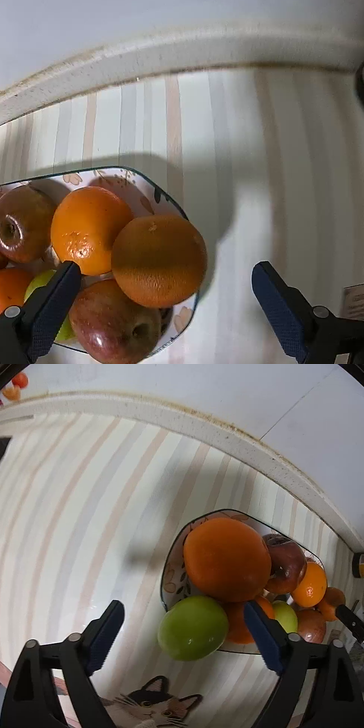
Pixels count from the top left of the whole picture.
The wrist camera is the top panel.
From where the picture was taken, the dull orange at pixel (159, 260) is about 10.6 centimetres away.
From the viewpoint of this photo, the wall ledge at pixel (130, 54) is 16.9 centimetres away.
The true width of the dull orange at pixel (159, 260) is 5.1 centimetres.
